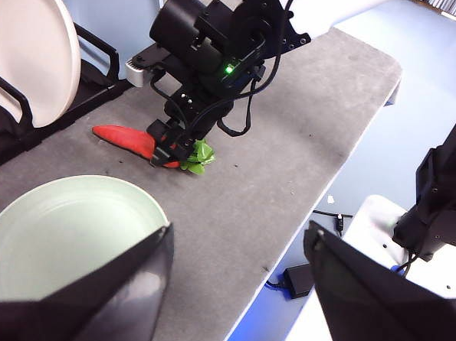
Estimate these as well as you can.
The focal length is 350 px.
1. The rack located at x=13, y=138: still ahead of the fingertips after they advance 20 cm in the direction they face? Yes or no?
Yes
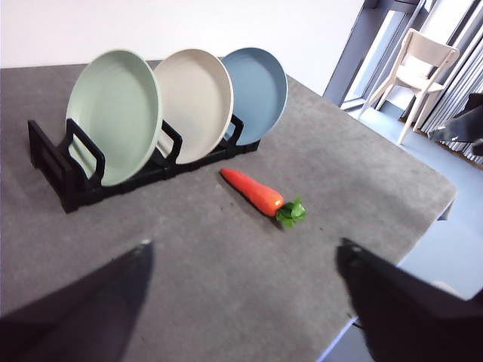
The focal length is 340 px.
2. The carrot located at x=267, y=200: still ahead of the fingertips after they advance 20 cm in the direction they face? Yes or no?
Yes
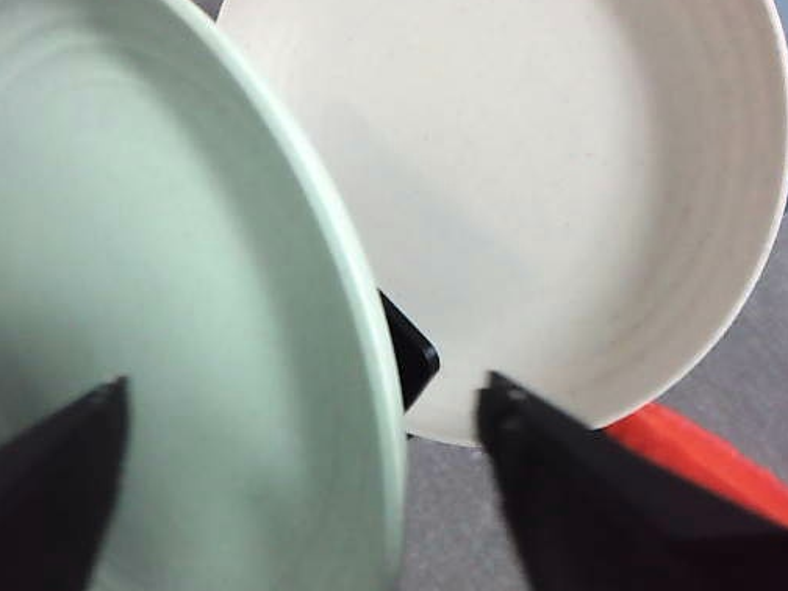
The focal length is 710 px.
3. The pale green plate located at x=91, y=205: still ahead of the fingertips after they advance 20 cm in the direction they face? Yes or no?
No
